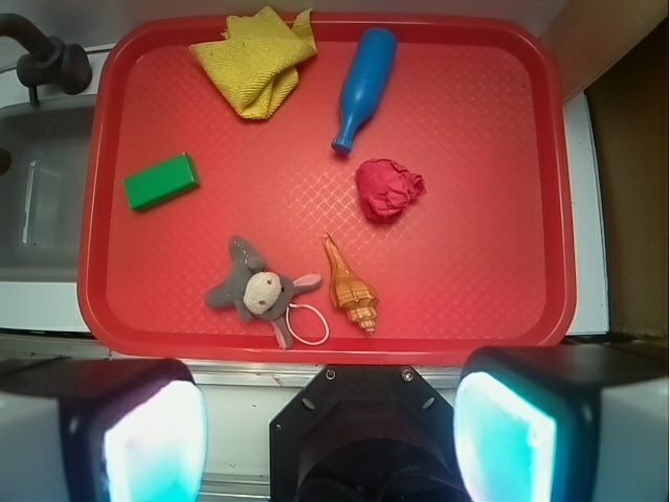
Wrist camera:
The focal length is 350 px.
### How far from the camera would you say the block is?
29.8 cm

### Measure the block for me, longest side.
6.7 cm

